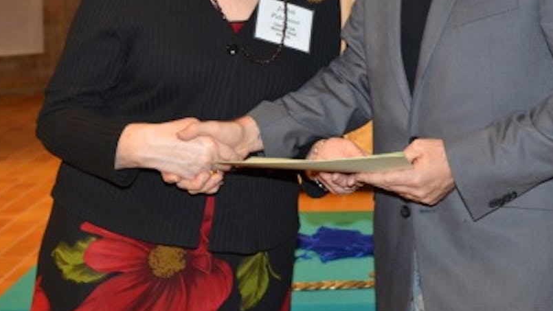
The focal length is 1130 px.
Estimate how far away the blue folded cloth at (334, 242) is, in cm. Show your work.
Opposite edges: (297, 241), (373, 250)
Actual size ≈ 29.8 cm
Size in the image = sqrt((373 - 297)^2 + (250 - 241)^2) = 77 px
Depth = focal length * actual size / size in the image = 1130 * 29.8 / 77 = 437.3 cm
